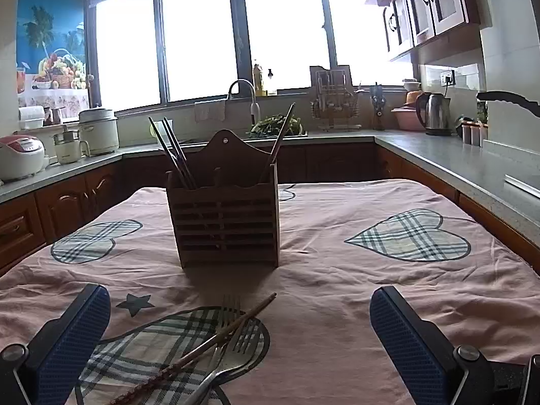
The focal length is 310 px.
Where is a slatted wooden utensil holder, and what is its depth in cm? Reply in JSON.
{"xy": [224, 226], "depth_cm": 42.0}
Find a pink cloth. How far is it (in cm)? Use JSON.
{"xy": [359, 356], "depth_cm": 23.4}
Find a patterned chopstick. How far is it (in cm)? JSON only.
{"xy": [191, 356], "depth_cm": 25.6}
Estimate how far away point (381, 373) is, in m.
0.207
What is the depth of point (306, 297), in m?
0.332
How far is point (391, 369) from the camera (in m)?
0.207
